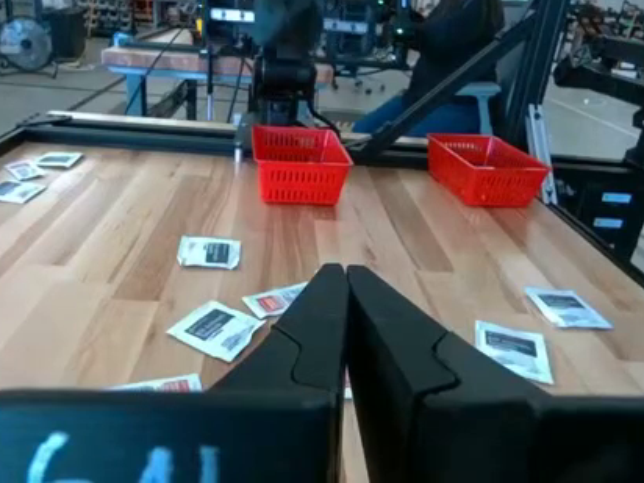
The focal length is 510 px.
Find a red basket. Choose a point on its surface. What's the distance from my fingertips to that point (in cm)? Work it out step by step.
Where the fingertips would meet: pixel (351, 296), depth ≈ 11.0 cm
Red basket: pixel (310, 178), depth ≈ 60.0 cm
Forward = object depth − fingertip depth = 60.0 − 11.0 = 49.0 cm
Right of the fingertips ≈ -0.4 cm
Down from the fingertips ≈ -5.3 cm
Total distance = √(forward² + right² + down²) = √(49.0² + (-0.4)² + (-5.3)²) = 49.3 cm
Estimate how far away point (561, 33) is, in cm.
71.9
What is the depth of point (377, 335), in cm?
7.7
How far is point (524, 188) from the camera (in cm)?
64.9
